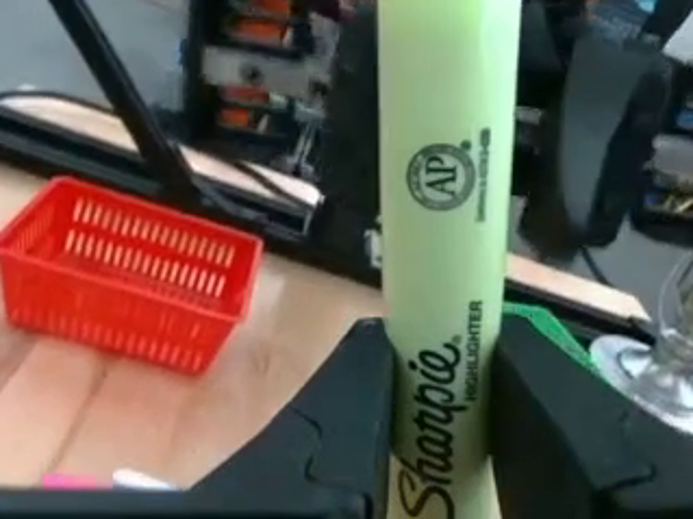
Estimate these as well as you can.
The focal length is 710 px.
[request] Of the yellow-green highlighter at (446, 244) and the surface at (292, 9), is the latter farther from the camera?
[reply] Yes
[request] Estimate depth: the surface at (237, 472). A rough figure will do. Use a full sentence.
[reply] In camera coordinates, the surface at (237, 472) has a depth of 6 centimetres.
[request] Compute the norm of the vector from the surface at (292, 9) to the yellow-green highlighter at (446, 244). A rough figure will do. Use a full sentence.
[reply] The 3D distance between the surface at (292, 9) and the yellow-green highlighter at (446, 244) comes to 15 centimetres.
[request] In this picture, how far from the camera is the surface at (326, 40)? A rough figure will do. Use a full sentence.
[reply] The camera sees the surface at (326, 40) at a depth of 21 centimetres.
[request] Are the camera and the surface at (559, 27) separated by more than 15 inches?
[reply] No
